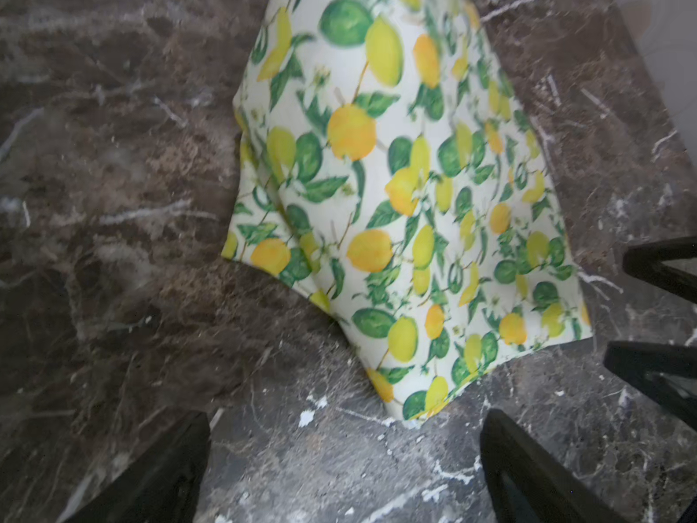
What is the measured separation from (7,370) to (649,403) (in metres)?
0.483

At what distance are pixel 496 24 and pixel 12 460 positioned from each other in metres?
0.502

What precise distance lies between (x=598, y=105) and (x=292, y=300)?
1.437ft

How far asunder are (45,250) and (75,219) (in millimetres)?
20

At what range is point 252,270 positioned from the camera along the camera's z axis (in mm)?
187

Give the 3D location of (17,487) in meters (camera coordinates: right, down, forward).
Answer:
(-0.150, 0.096, 0.131)

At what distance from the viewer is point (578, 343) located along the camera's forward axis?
0.274 meters

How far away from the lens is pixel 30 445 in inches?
5.33

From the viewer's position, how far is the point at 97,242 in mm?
161

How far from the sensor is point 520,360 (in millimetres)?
246

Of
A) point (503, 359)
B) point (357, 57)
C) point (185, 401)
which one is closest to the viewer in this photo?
point (357, 57)

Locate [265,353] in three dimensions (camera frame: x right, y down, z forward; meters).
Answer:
(-0.051, 0.052, 0.180)

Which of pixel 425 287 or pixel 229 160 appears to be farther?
pixel 229 160

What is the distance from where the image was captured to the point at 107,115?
17.6 centimetres

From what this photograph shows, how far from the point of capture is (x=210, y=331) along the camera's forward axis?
17.2 centimetres

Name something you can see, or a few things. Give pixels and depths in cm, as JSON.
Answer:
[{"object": "skirt", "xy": [404, 203], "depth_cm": 15.0}]

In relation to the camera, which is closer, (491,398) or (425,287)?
(425,287)

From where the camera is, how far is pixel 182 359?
164 millimetres
